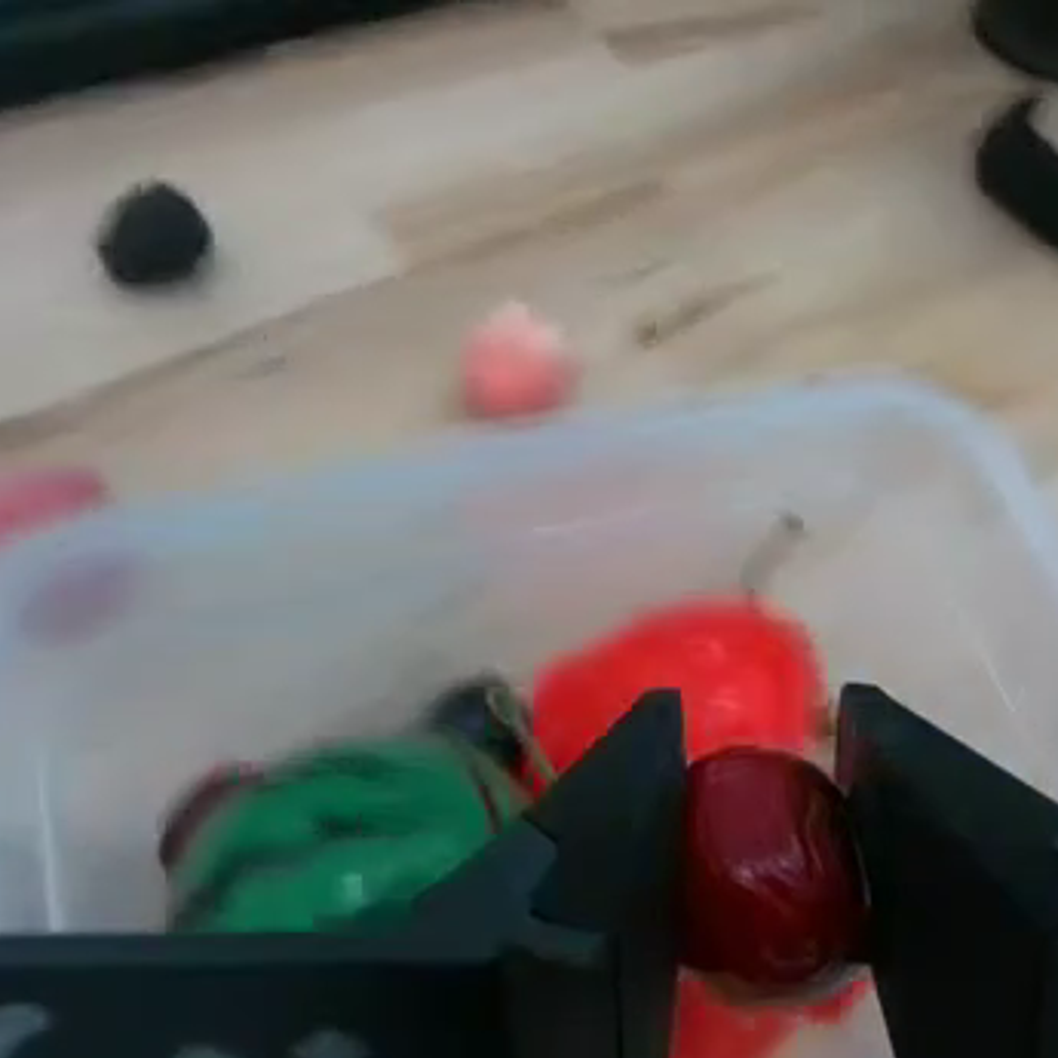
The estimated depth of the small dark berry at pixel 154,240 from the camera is 243 mm.
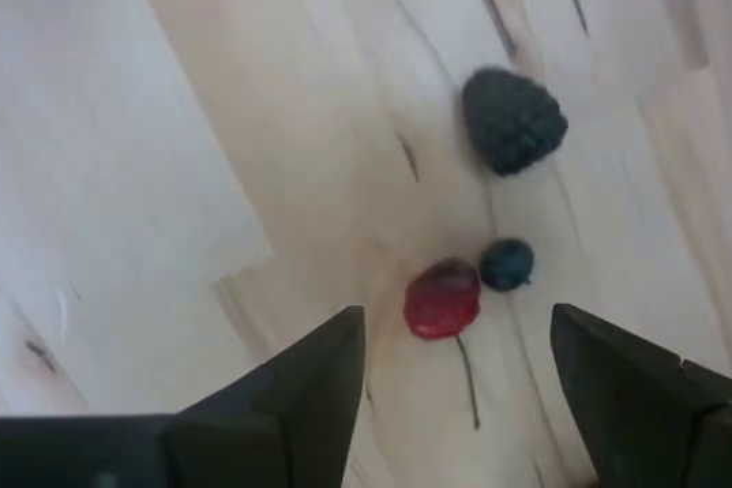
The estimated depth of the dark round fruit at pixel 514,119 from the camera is 106 mm.
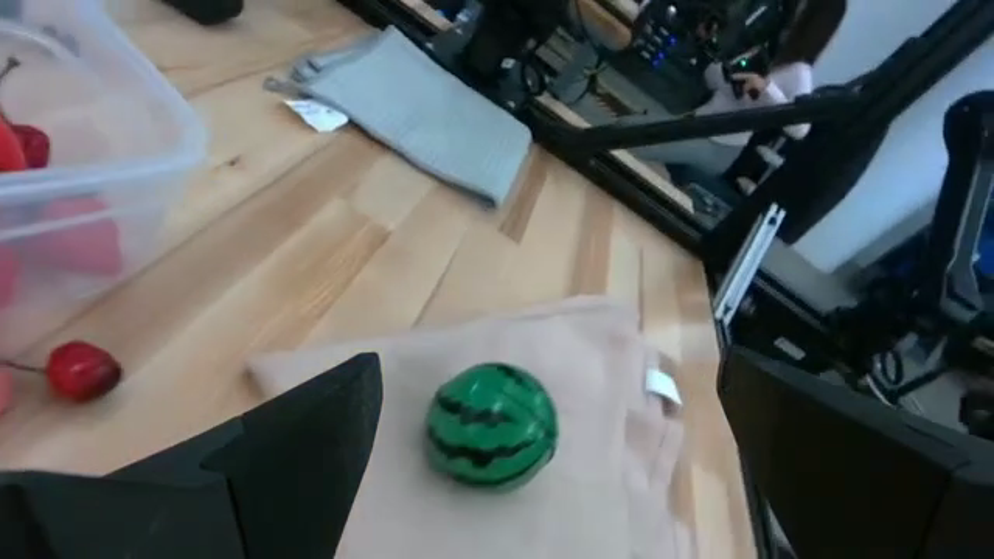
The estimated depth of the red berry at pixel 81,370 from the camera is 174 mm.
